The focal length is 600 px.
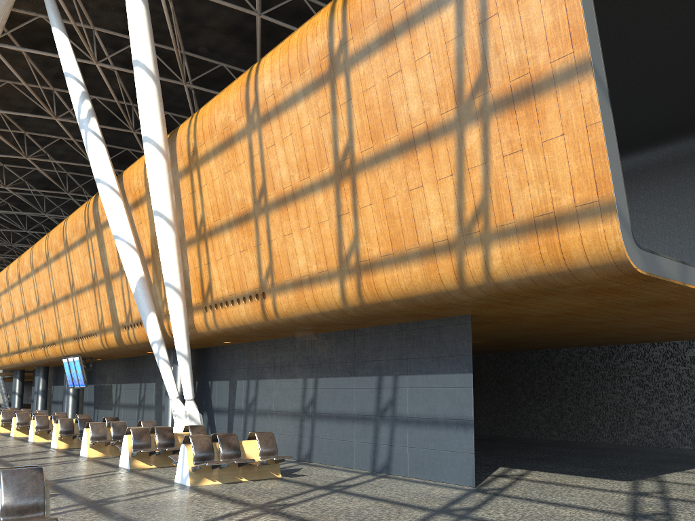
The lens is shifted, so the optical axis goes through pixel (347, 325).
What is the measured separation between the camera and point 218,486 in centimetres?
1049

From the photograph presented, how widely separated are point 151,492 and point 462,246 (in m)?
6.36

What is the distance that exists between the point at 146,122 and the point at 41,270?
1438 cm

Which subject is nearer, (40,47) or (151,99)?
(151,99)

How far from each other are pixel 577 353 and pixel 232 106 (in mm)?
14158

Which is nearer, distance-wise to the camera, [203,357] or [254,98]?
[254,98]

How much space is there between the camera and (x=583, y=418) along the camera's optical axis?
2010 cm

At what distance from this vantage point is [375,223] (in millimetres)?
9724

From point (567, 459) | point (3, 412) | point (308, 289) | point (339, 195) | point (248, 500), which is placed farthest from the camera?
point (3, 412)

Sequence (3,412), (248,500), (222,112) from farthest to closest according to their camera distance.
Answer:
(3,412) > (222,112) > (248,500)

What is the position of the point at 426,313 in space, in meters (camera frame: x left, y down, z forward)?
(-1.40, -0.22, 10.56)

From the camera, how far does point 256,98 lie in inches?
456

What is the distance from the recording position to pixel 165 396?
62.7 ft

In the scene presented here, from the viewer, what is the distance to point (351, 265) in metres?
10.3

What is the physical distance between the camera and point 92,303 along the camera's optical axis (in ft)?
69.1

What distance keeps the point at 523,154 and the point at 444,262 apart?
1938 mm

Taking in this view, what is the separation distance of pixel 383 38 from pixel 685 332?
387 inches

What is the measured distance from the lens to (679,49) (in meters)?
12.0

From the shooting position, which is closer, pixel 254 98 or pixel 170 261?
pixel 254 98

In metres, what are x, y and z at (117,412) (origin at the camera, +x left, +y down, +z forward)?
(9.49, 3.60, 24.65)

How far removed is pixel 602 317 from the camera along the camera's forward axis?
1103 cm

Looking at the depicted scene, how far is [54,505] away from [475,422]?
57.5 ft

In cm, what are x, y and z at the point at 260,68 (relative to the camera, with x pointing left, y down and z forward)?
(166, -492, 1146)
